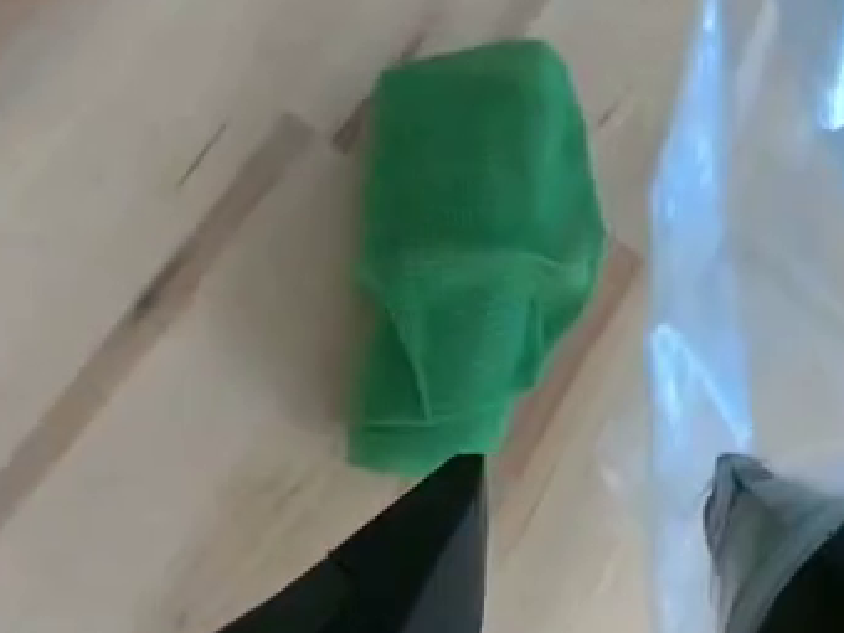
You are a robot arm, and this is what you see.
Q: The green gauze bandage located at 482,214: lateral and vertical shift needed to align the TCP? Give it in m. Roughly is fine.
A: Correction is 0.02 m left and 0.02 m up.
Q: What's the range from the camera to the green gauze bandage located at 482,214? Give it in m. Roughly is fine.
A: Looks like 0.20 m.
